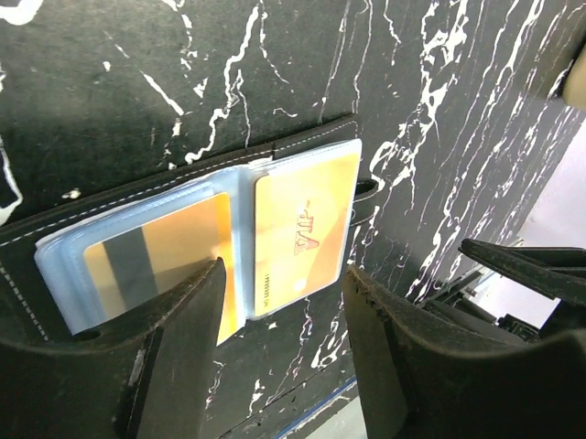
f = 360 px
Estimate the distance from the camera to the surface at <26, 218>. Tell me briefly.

Maybe 10.3 centimetres.

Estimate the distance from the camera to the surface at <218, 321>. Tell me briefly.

Maybe 14.1 centimetres.

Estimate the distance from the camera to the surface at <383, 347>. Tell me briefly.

Maybe 8.7 centimetres.

